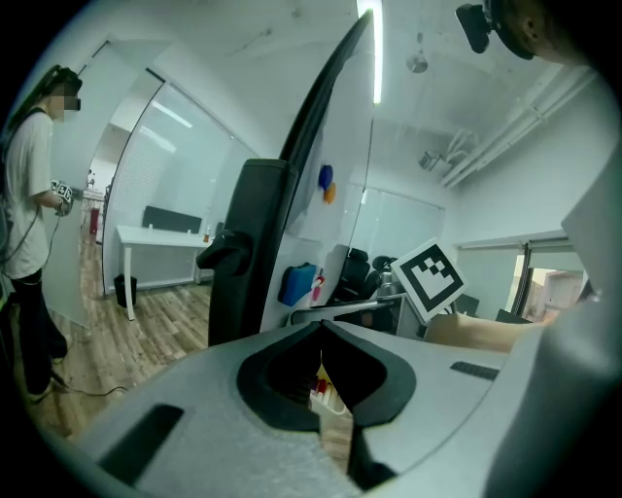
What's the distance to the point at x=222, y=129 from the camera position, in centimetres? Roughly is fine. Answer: about 160 centimetres
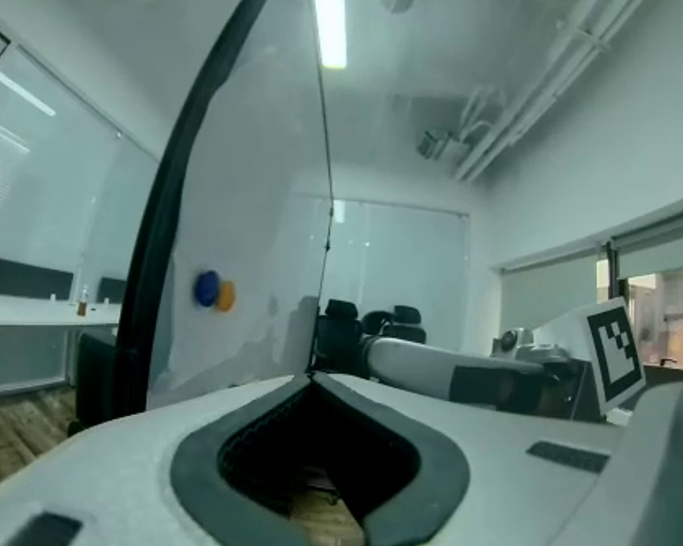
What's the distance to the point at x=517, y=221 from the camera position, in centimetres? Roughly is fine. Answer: about 235 centimetres
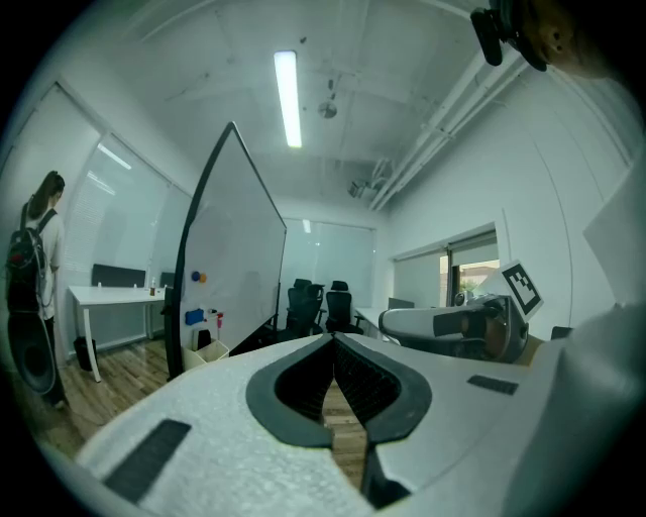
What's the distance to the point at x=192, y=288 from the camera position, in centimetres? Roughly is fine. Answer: about 36 centimetres
